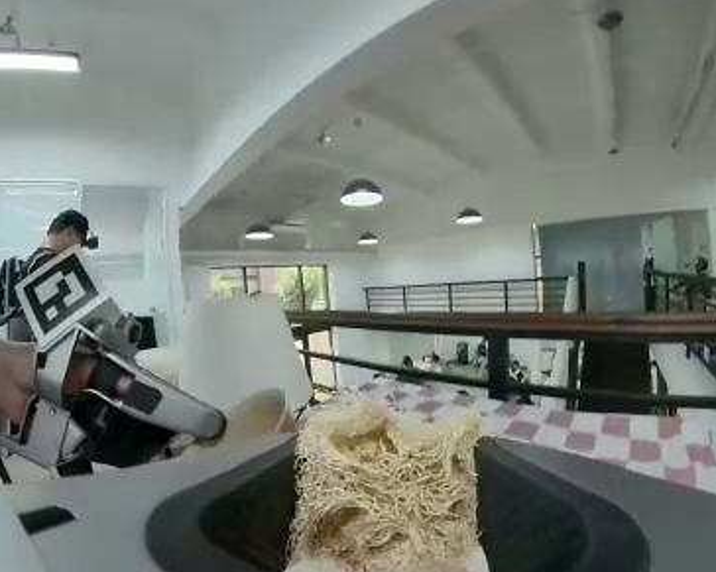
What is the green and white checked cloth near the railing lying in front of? It's pinkish-red and white, not green; it's in front of the railing.
How far away does pixel (x=148, y=160) sit from the point where this was shot? 2.83 m
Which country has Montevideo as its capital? Uruguay
Checking: how far is pixel (x=256, y=272) from my camera right now? 6.40 m
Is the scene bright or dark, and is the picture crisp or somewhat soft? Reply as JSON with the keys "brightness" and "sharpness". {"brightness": "bright", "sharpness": "somewhat soft"}
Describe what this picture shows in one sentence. A tan, fibrous loofah-like pad is held at the gripper in a bright white upper-floor room, with a checked cloth, a railing and a person wearing a cap in the background.
Is pixel (x=425, y=132) nearer the camera than the scrubber near (x=384, y=492), or is it the reverse? the scrubber near (x=384, y=492)
pixel (x=178, y=77) or pixel (x=455, y=319) nearer to camera pixel (x=455, y=319)
